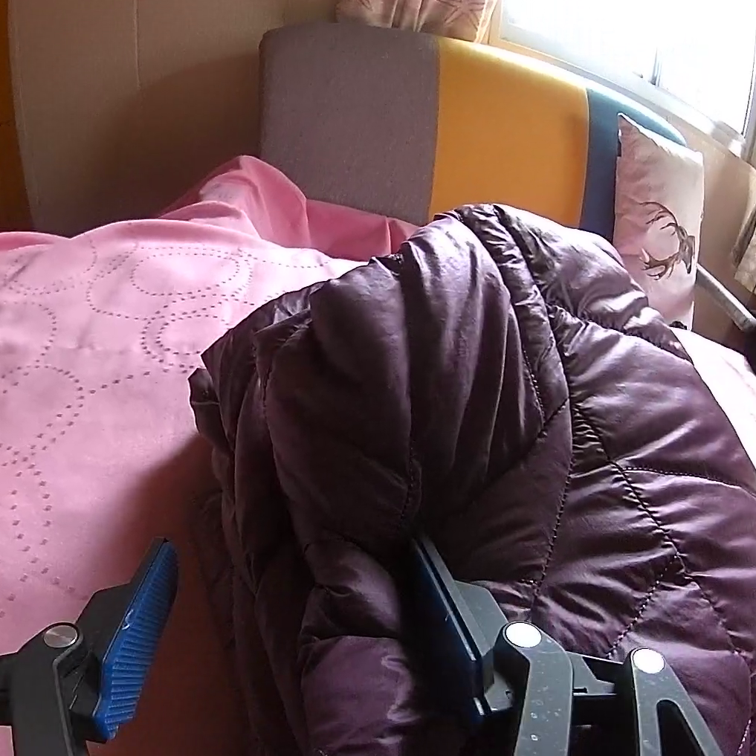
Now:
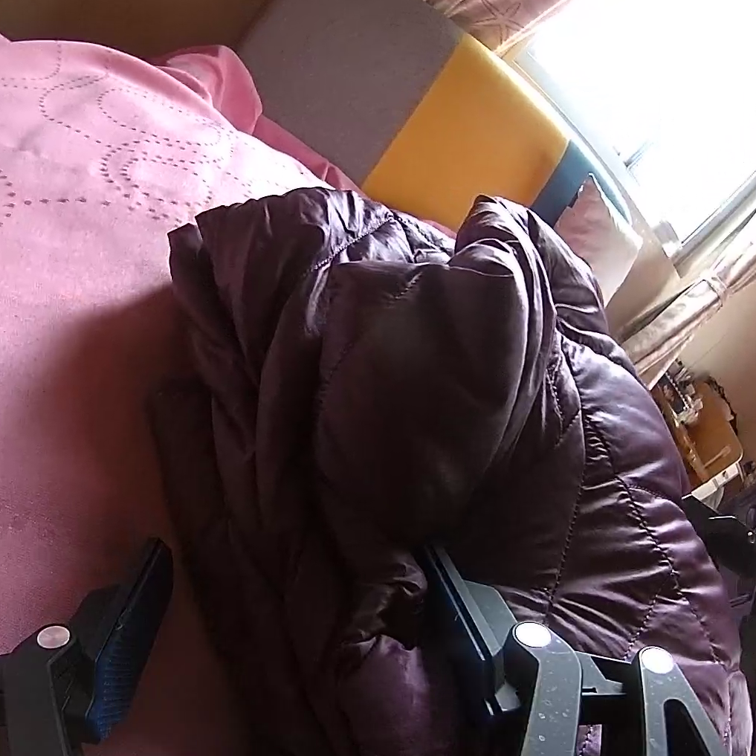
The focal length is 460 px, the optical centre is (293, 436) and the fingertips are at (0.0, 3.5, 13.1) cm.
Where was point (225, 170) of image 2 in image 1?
[243, 300]
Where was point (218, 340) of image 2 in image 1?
[219, 446]
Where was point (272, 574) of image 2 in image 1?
[254, 595]
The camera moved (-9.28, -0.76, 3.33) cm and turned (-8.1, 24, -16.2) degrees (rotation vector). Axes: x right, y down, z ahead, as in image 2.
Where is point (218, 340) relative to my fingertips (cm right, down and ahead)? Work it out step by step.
Match in image 1: (219, 446)
Lens distortion: small
Corrected for the turn = (219, 446) rotated by (8.1, -24, 16.2) degrees = (4, 320)
Disparity in x = 4 - 218 = -214 px
Pixels from centre = 4 - 293 = -289 px
Depth = (focal length · move right - pixels from centre · move ahead) / disparity = (460 · (-9.28) - (-289) · 3.33) / (-214) = (-4268.8 - (-962.37)) / (-214) = -3306.43 / (-214) = 15.5 cm
Right of the camera = (x - centre x) · depth / focal length = (218 - 293) · 15.5 / 460 = -2.5 cm
Down from the camera = (y - centre y) · depth / focal length = (340 - 436) · 15.5 / 460 = -3.2 cm
From the fingertips = (right, down, depth) - fingertips = (-2.5, -3.2, 15.5) - (0.0, 3.5, 13.1) = (-2.5, -6.7, 2.4) cm
Would closing now pinch that exact spot? no
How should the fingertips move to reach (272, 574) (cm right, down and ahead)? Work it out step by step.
Match in image 1: (254, 595)
Lens distortion: small
Corrected for the turn = (254, 595) rotated by (8.1, -24, 16.2) degrees = (6, 495)
Disparity in x = 6 - 272 = -266 px
Pixels from centre = 6 - 293 = -287 px
Depth = (focal length · move right - pixels from centre · move ahead) / disparity = (460 · (-9.28) - (-287) · 3.33) / (-266) = (-4268.8 - (-955.71)) / (-266) = -3313.09 / (-266) = 12.5 cm
Right of the camera = (x - centre x) · depth / focal length = (272 - 293) · 12.5 / 460 = -0.6 cm
Down from the camera = (y - centre y) · depth / focal length = (574 - 436) · 12.5 / 460 = 3.8 cm
From the fingertips = (right, down, depth) - fingertips = (-0.6, 3.8, 12.5) - (0.0, 3.5, 13.1) = (-0.6, 0.3, -0.6) cm
Would closing now pinch that exact spot? yes
